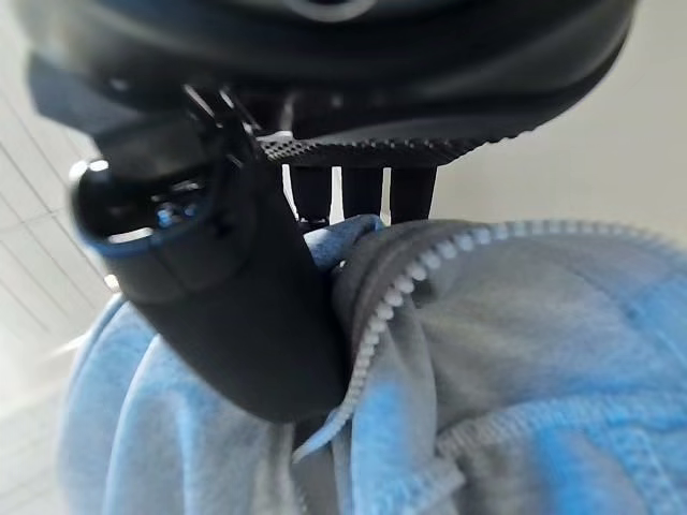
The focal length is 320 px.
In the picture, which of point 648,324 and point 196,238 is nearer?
point 196,238

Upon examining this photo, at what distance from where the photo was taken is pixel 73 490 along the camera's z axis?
91mm

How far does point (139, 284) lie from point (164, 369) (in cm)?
3.1

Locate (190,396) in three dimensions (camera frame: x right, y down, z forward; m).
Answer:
(-0.036, 0.030, 0.077)

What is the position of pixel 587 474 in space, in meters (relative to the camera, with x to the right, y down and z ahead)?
(0.049, 0.041, 0.065)

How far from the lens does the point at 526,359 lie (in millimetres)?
79

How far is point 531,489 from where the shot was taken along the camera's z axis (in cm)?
6.7

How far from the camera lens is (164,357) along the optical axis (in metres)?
0.08

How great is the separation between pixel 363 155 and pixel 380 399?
0.06m

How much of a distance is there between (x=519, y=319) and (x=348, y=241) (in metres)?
0.05

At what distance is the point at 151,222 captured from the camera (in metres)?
0.05

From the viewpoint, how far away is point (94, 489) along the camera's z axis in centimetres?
9.3

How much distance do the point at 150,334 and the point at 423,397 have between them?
79mm

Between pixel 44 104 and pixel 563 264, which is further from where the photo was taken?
pixel 563 264

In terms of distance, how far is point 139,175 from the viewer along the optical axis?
54 millimetres

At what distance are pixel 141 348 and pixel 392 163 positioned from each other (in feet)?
0.29

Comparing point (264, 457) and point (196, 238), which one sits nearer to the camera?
point (196, 238)

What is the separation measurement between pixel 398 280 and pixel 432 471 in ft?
0.13

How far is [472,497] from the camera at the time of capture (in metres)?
0.07

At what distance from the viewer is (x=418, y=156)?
8.0 centimetres

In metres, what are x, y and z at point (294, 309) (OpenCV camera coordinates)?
(-0.010, 0.008, 0.067)
